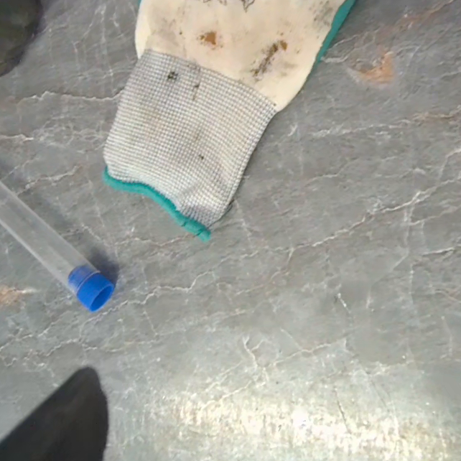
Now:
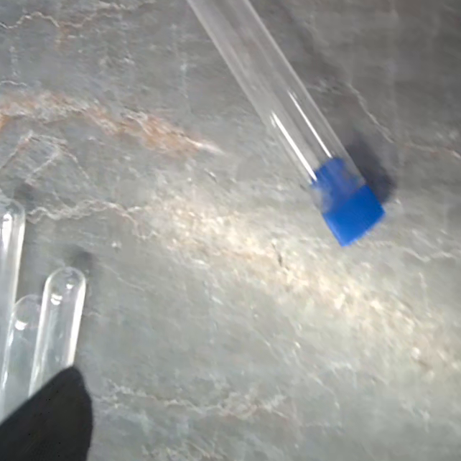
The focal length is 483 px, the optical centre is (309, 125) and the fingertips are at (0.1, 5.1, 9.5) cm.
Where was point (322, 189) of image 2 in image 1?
[78, 286]
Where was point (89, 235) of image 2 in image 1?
out of view
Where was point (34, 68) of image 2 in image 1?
out of view
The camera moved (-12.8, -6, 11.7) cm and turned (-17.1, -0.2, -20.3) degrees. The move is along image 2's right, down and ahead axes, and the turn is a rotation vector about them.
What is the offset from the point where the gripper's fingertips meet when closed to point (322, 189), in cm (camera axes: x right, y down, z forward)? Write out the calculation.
Match in image 1: (78, 286)
Lens distortion: small
Without the rotation = (78, 286) rotated by (17.1, 0.2, 20.3) degrees = (71, 53)
Shift in x = 71 - 322 = -251 px
Pixels from centre = 71 - 309 = -238 px
Depth = (focal length * move right - pixels from centre * move ahead) / shift = (483 * (-12.8) - (-238) * 11.7) / (-251) = (-6182.4 - (-2784.6)) / (-251) = -3397.8 / (-251) = 13.5 cm
Right of the camera = (x - centre x) * depth / focal length = (322 - 309) * 13.5 / 483 = 0.4 cm
Down from the camera = (y - centre y) * depth / focal length = (189 - 125) * 13.5 / 483 = 1.8 cm
Offset = (right, down, depth) - fingertips = (0.4, 1.8, 13.5) - (0.1, 5.1, 9.5) = (0.3, -3.3, 4.0) cm
Between the fingers? no
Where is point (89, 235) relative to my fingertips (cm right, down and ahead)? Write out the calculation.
Match in image 1: out of view, so can't triangulate
Depth ~ 18.0 cm
Right of the camera ~ -8.2 cm
Down from the camera ~ 3.8 cm
Offset = (right, down, depth) - fingertips = (-8.2, 3.8, 18.0) - (0.1, 5.1, 9.5) = (-8.3, -1.3, 8.5) cm
Between the fingers? no
